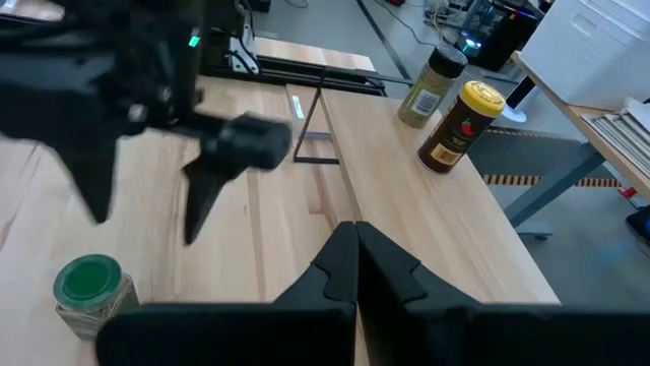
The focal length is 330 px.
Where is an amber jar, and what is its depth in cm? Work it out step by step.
Pixel: (477, 107)
Opposite edges: (432, 170), (490, 87)
Apparent span = √((490 - 432)² + (170 - 87)²) = 101 px
Actual span ≈ 11.5 cm
Depth = focal length × actual span / apparent span = 330 × 11.5 / 101 = 37.6 cm
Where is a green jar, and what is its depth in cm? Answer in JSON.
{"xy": [95, 295], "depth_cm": 25.6}
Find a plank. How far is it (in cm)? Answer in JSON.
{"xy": [437, 211], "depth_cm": 37.1}
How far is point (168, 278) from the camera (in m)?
0.384
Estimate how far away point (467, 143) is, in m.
0.386
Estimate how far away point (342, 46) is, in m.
2.702
